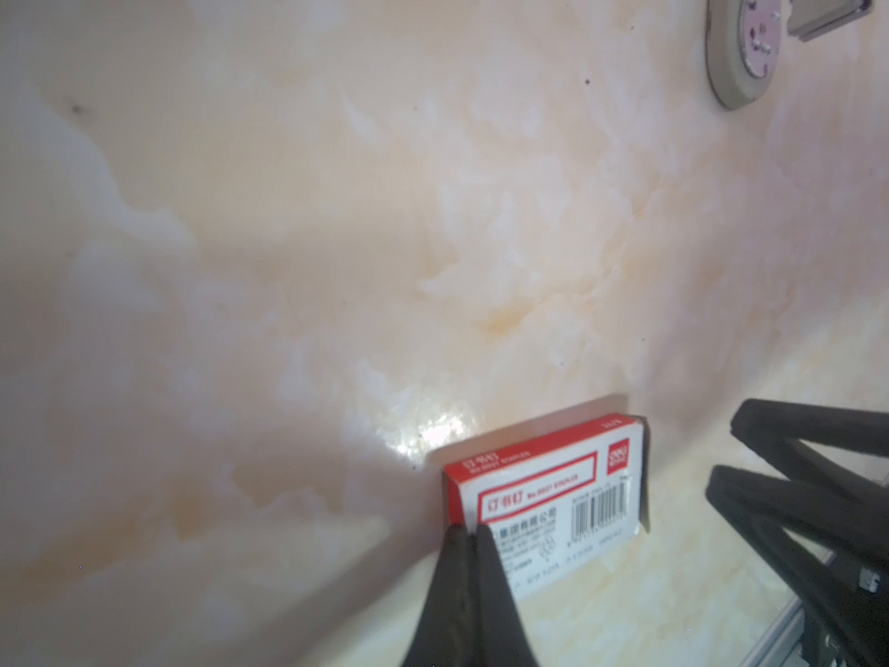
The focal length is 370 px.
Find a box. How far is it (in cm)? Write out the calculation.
Position in the image: (555, 492)
Edges: (536, 438), (575, 567)
Apparent span = sqrt((575 - 536)^2 + (567 - 438)^2) = 135 px
Actual span ≈ 4.2 cm
Distance from the camera = focal length * actual span / apparent span = 370 * 4.2 / 135 = 11.5 cm
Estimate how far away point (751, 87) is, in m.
0.138
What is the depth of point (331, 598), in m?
0.086
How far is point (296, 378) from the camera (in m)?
0.078
